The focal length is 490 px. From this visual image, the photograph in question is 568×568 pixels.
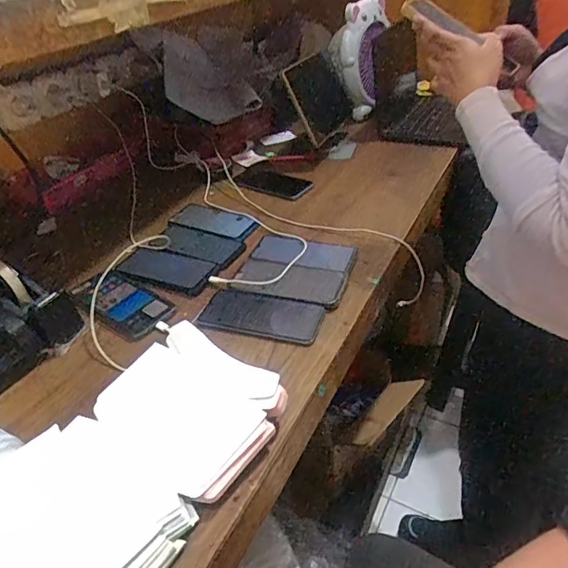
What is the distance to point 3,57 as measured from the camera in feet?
2.75

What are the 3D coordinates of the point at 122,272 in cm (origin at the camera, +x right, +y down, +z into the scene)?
(-25.1, -1.9, 75.3)

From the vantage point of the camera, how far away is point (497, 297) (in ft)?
2.15

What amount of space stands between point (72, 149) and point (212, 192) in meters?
0.27

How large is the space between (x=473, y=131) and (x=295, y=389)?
0.38 metres

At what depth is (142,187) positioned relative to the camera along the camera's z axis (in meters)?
0.93

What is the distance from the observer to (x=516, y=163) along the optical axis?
0.51m

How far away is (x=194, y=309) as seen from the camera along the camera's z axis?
67.4 centimetres

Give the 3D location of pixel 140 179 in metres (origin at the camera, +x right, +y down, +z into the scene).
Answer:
(-0.274, -0.199, 0.923)

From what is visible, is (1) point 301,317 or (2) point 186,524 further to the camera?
(1) point 301,317

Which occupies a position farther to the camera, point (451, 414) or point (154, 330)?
point (451, 414)

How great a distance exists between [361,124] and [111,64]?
0.58m

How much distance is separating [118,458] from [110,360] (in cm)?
16.2

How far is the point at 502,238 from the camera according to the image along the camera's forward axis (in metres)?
0.61

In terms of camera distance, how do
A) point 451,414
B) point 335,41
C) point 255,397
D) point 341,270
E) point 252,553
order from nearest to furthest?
point 255,397, point 341,270, point 252,553, point 335,41, point 451,414

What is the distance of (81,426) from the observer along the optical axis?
50.7 centimetres

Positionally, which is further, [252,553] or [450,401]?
[450,401]

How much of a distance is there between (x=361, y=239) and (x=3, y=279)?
51.9 centimetres

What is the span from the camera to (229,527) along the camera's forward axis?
0.45m

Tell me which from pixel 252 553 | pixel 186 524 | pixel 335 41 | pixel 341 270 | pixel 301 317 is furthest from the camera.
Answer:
pixel 335 41

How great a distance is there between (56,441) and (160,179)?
1.855ft

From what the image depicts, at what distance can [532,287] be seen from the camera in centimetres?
59.1

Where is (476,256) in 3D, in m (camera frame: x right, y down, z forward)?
(0.269, -0.039, 0.678)
